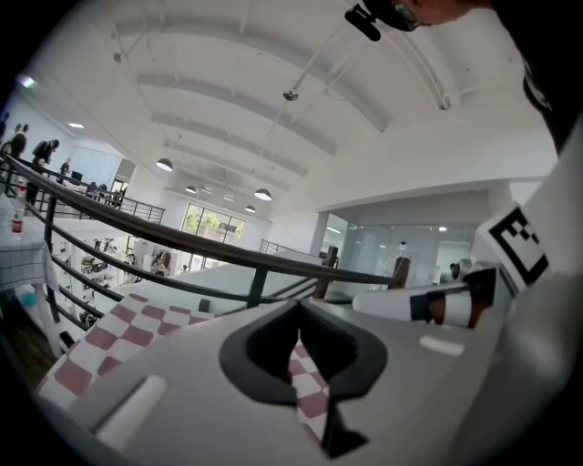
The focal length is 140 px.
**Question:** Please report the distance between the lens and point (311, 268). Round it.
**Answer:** Depth: 0.7 metres.

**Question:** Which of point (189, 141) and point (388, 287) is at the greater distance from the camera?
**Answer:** Probably point (189, 141).

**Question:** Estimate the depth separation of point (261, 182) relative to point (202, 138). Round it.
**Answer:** Point (261, 182) sits 1.8 metres further back.

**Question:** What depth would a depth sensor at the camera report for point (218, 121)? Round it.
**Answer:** Estimated at 2.7 metres.

